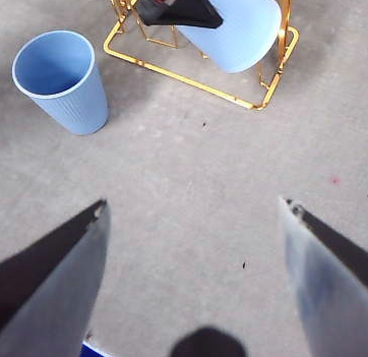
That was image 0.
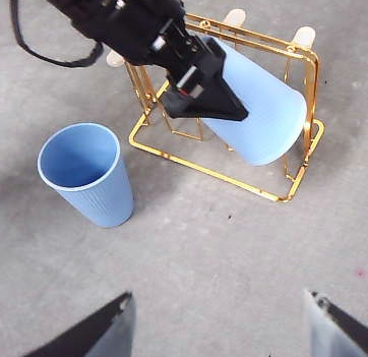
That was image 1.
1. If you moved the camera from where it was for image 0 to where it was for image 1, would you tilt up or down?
Up
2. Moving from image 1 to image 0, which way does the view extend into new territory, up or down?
Down
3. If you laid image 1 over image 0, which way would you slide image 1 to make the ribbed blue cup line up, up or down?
Up
